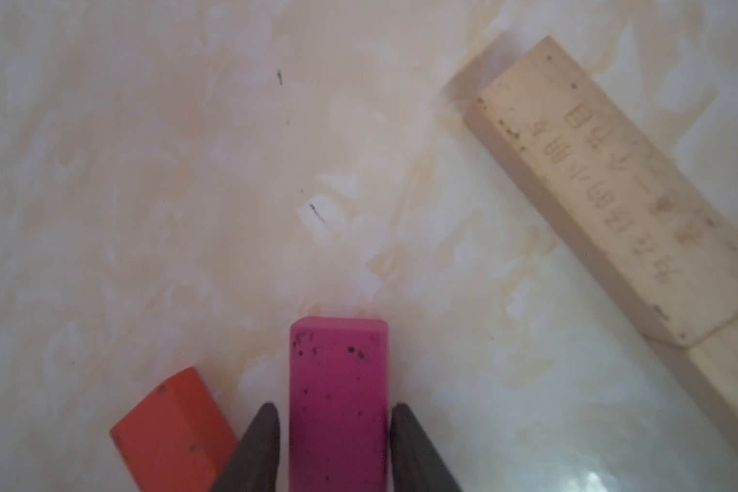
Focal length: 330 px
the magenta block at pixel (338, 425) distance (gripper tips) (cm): 0.7
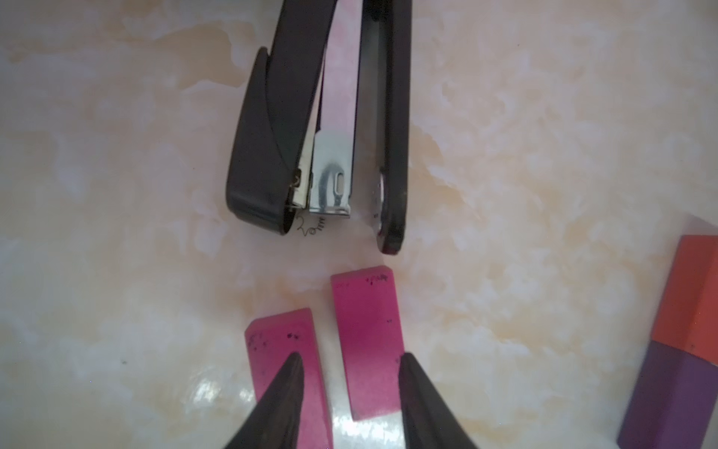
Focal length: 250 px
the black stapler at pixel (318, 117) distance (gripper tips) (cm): 9.2
